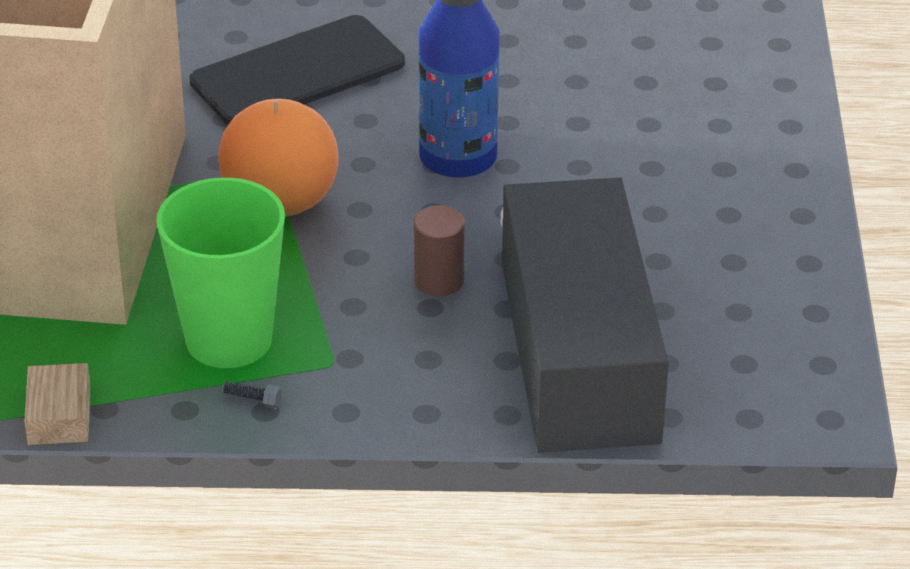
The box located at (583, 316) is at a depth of 1.58 m.
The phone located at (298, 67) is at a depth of 1.87 m.
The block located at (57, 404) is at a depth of 1.58 m.
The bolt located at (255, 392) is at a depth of 1.61 m.
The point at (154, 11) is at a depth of 1.68 m.
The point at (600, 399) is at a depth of 1.56 m.
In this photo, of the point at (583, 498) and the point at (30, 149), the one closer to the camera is the point at (30, 149).
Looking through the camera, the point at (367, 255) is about 1.72 m away.
